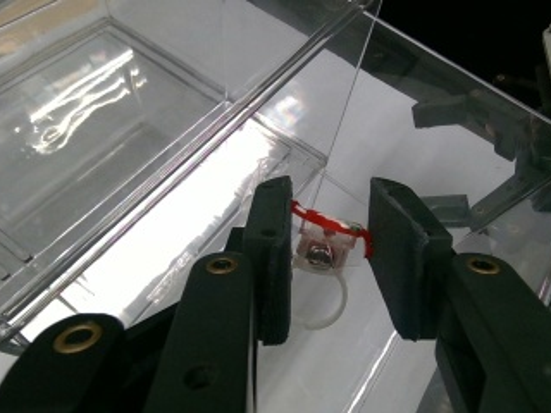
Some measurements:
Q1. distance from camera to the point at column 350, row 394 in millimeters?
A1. 268mm.

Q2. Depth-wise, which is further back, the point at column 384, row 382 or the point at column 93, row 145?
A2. The point at column 93, row 145.

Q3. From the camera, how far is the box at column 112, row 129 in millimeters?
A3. 353mm.

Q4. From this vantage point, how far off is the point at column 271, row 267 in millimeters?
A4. 80mm.

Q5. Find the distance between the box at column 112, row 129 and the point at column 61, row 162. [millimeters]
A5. 51mm.

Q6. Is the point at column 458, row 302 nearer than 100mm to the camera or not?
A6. Yes.

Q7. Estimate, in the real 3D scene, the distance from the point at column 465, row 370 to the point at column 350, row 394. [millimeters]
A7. 229mm.

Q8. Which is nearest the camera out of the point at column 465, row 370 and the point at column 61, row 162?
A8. The point at column 465, row 370.

